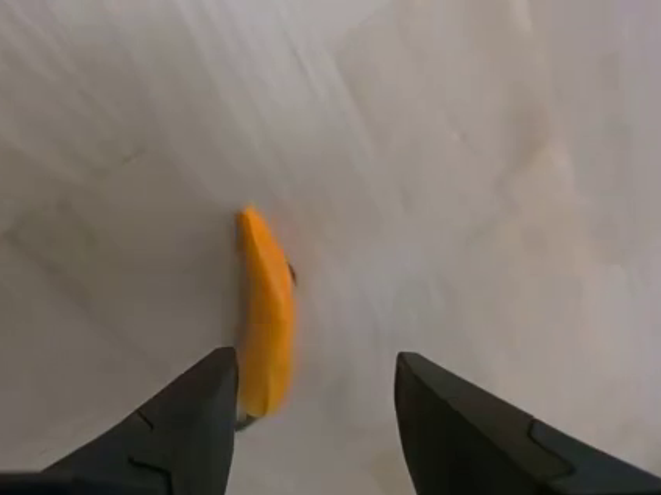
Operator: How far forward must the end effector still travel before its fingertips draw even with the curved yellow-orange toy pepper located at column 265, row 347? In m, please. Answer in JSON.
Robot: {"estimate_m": 0.021}
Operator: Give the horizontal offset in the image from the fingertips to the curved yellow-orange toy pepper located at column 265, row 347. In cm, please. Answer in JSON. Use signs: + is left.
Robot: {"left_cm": 1.3}
